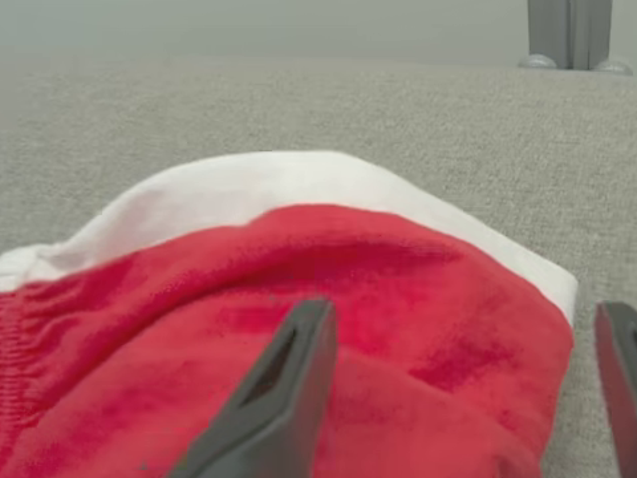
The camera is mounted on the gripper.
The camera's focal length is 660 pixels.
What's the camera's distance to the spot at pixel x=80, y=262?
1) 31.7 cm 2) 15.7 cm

2

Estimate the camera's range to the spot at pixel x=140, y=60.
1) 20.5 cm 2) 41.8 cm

2

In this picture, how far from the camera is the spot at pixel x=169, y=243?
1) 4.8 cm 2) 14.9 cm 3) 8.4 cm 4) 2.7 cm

2

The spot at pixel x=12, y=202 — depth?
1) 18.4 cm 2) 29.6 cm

2

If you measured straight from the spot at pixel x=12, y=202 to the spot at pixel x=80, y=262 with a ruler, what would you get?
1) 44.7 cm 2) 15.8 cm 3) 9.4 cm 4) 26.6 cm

2

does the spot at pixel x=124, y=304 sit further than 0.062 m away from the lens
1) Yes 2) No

1

